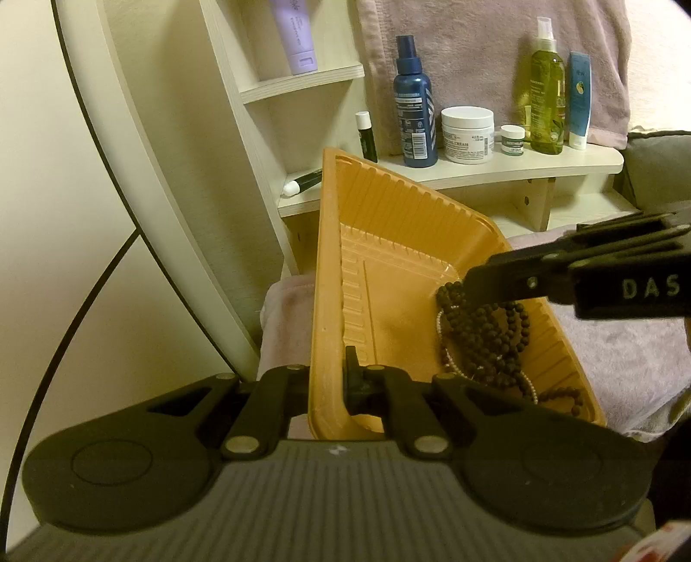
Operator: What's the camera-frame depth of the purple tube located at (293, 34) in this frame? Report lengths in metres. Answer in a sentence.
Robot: Seen from the camera, the purple tube located at (293, 34) lies at a depth of 0.244 metres.
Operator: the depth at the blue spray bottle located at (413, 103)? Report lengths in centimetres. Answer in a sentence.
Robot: The distance between the lens and the blue spray bottle located at (413, 103) is 29.3 centimetres.
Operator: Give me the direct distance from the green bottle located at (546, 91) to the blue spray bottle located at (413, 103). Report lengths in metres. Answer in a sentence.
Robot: The distance from the green bottle located at (546, 91) to the blue spray bottle located at (413, 103) is 0.171 metres.
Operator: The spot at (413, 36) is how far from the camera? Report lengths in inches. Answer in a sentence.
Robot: Relative to the camera, the spot at (413, 36) sits at a depth of 10.1 inches.
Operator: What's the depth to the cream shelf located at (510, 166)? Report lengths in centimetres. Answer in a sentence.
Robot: The z-distance from the camera to the cream shelf located at (510, 166) is 31.3 centimetres.
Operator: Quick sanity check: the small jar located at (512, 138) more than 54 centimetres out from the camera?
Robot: No
